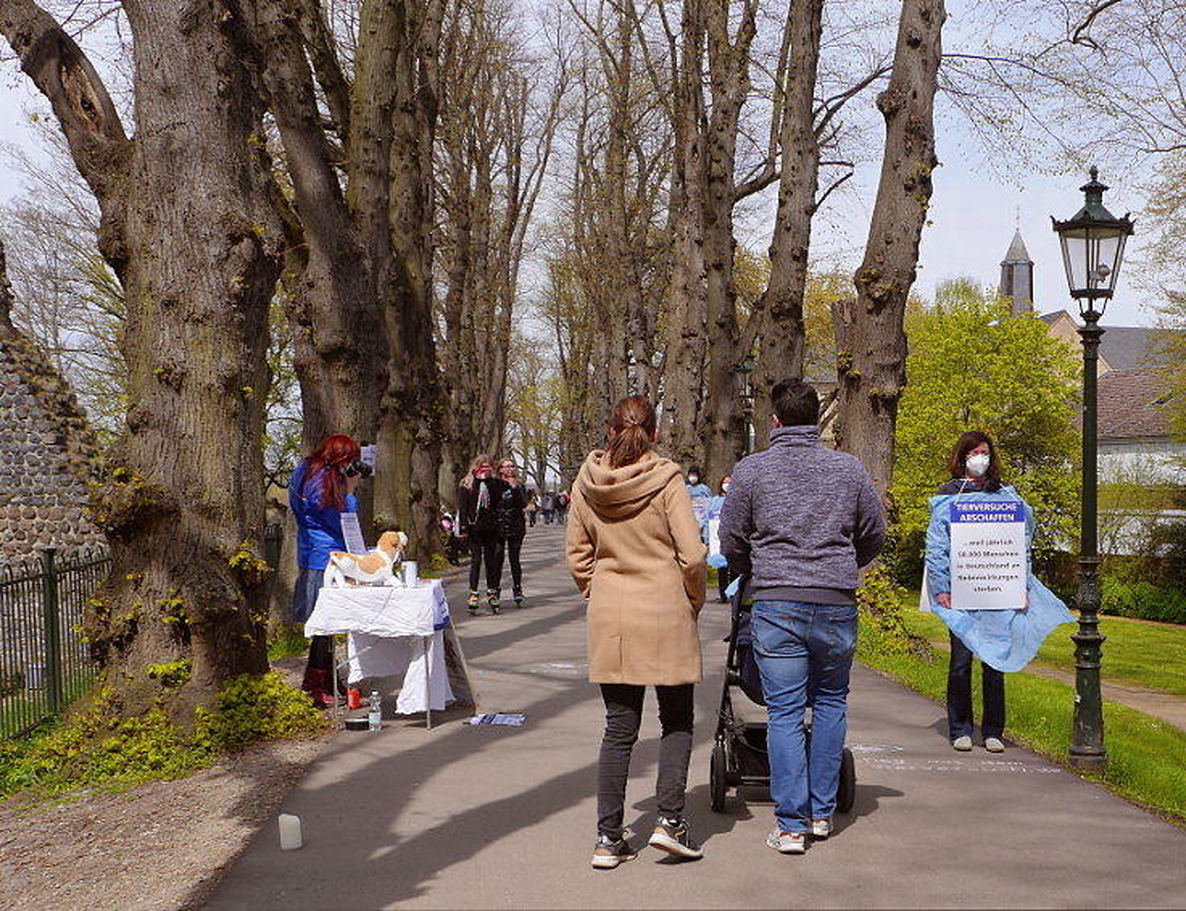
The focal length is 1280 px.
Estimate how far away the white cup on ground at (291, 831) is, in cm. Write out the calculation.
Opposite edges: (289, 814), (291, 850)
True size ≈ 16.7 cm
Apparent size = √((291 - 289)² + (850 - 814)²) = 36 px
Depth = focal length × true size / apparent size = 1280 × 16.7 / 36 = 593.8 cm
